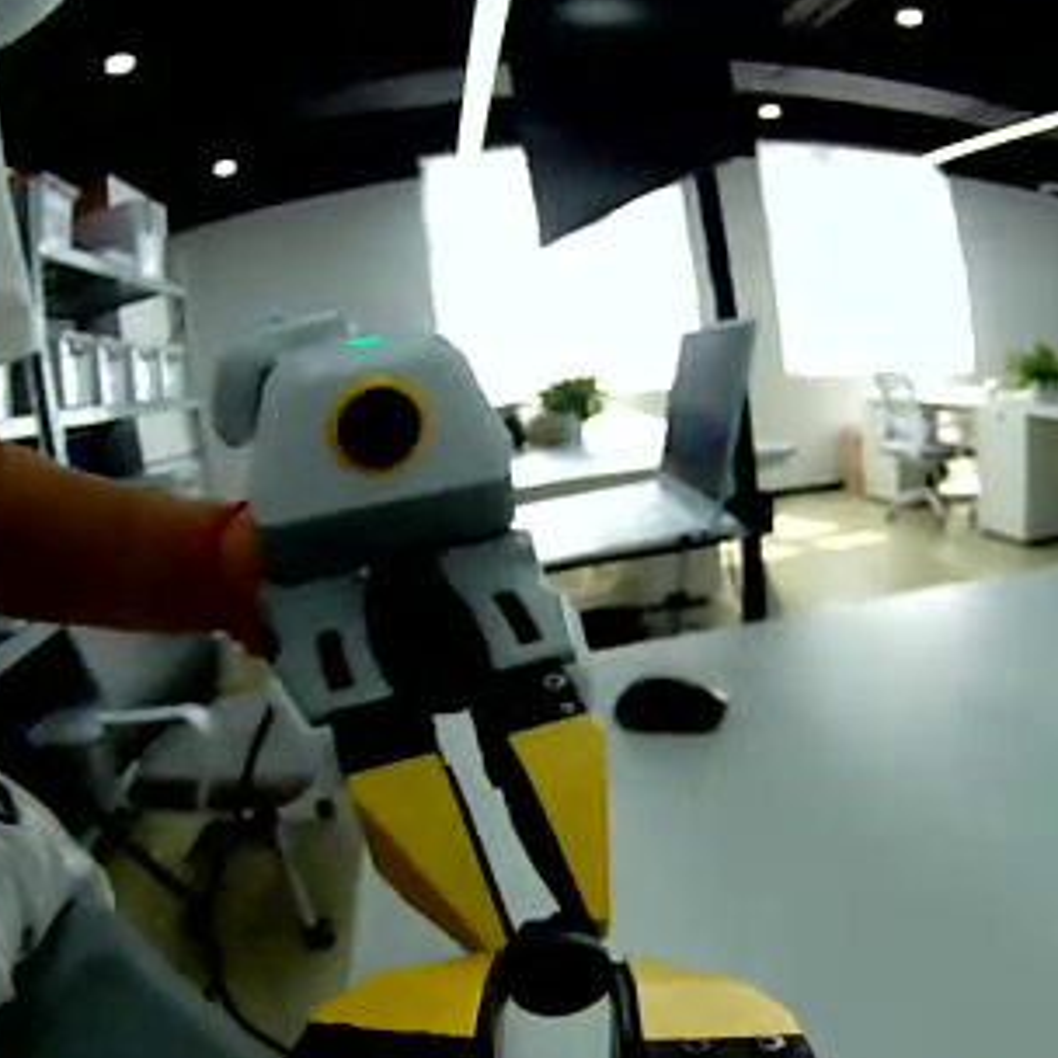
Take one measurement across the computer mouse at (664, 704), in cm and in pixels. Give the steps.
Physical size: about 9.4 cm
Endpoints: (617, 704), (725, 704)
Apparent size = 725 - 617 = 108 px
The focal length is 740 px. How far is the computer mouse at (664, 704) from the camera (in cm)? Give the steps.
Depth = focal length * physical size / apparent size = 740 * 9.4 / 108 = 64.4 cm
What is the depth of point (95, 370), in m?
1.881
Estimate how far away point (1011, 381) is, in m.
3.506
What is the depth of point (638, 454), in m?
2.660
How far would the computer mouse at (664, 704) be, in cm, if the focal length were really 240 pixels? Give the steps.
Depth = focal length * physical size / apparent size = 240 * 9.4 / 108 = 20.9 cm
